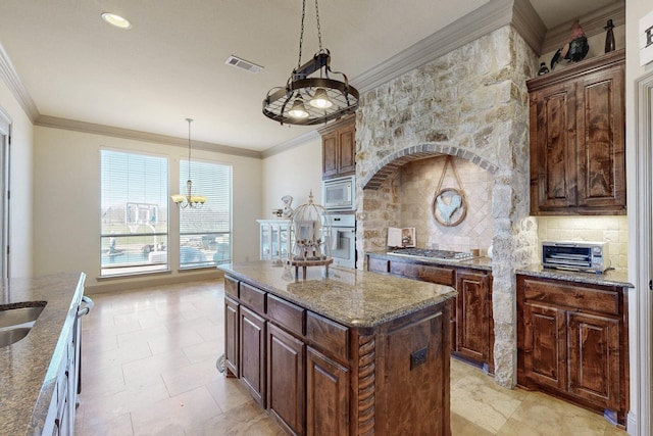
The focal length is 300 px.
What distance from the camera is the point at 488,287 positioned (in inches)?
105

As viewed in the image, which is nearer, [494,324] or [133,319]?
[494,324]

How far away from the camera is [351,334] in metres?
1.39

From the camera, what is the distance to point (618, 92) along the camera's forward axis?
2186mm

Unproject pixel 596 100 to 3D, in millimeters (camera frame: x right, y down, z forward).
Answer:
(2075, -902, 2289)

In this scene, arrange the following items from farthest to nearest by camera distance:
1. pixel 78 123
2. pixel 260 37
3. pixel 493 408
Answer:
pixel 78 123 → pixel 260 37 → pixel 493 408

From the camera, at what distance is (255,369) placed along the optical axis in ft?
7.11

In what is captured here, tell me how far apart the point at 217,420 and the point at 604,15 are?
4.40m

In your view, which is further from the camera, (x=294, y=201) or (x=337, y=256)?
(x=294, y=201)

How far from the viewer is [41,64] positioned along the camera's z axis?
131 inches

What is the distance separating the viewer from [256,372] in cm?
215

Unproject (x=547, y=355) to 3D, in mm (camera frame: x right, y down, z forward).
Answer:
(1742, 1086, 2348)

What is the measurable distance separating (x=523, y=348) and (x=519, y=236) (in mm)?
933

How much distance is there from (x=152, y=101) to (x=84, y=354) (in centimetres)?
339

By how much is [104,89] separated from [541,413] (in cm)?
580

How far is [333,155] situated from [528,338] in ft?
10.7

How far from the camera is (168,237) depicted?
20.7 feet

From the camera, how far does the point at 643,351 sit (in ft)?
6.19

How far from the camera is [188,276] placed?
6555 millimetres

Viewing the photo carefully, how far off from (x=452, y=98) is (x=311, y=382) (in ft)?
8.92

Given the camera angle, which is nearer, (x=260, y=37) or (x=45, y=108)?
(x=260, y=37)

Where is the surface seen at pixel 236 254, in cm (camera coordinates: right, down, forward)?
(-220, 89, 724)

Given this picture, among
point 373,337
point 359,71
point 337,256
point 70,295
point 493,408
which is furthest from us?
point 337,256
